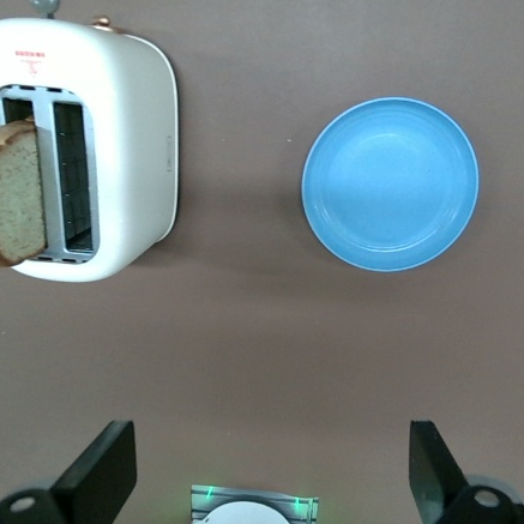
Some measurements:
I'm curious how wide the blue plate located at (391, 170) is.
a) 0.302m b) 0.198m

b) 0.198m

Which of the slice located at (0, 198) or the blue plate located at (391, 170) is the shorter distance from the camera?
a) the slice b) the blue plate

a) the slice

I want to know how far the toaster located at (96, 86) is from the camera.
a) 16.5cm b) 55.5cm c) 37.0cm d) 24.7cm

c) 37.0cm

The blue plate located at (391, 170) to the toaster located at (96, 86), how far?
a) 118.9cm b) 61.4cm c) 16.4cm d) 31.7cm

d) 31.7cm

